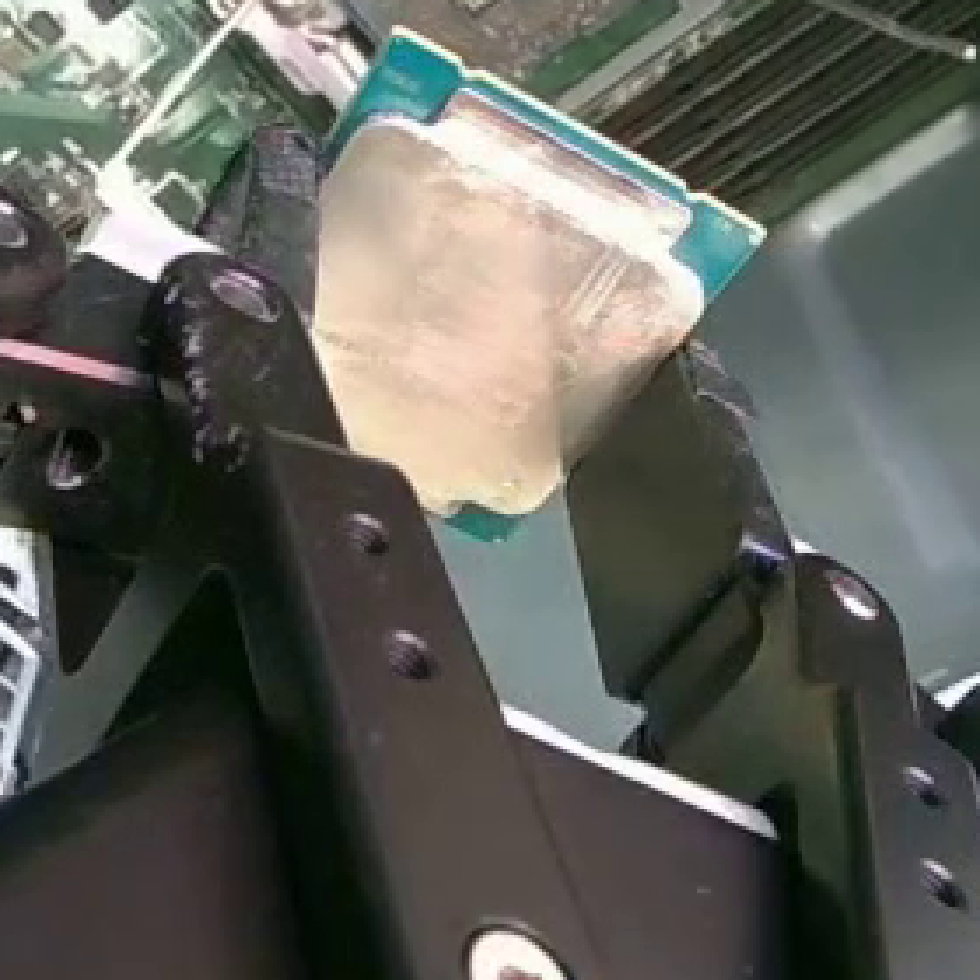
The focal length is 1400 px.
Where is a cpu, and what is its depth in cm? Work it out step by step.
Position in the image: (491, 285)
Endpoints: (320, 202), (635, 391)
Apparent size = √((635 − 320)² + (391 − 202)²) = 367 px
Actual size ≈ 4.0 cm
Distance from the camera = focal length × actual size / apparent size = 1400 × 4.0 / 367 = 15.3 cm
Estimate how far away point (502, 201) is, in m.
0.138
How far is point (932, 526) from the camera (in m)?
0.238
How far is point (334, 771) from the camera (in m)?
0.069
